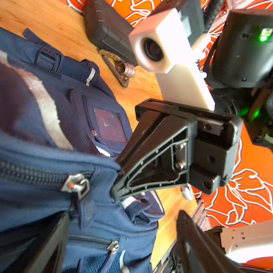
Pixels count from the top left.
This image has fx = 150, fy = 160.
depth of the metal zipper slider located at [75, 185]
Options: 0.090 m | 0.048 m
0.090 m

hey which is further back, the surface at [249, 248] or the surface at [89, 235]
Options: the surface at [89, 235] | the surface at [249, 248]
the surface at [249, 248]

How far back from the lens is the surface at [113, 28]?
Options: 0.461 m | 0.974 m | 0.670 m
0.461 m

Estimate the true distance between the surface at [249, 248] and the metal zipper slider located at [75, 185].
Options: 0.269 m | 0.470 m | 0.153 m
0.470 m

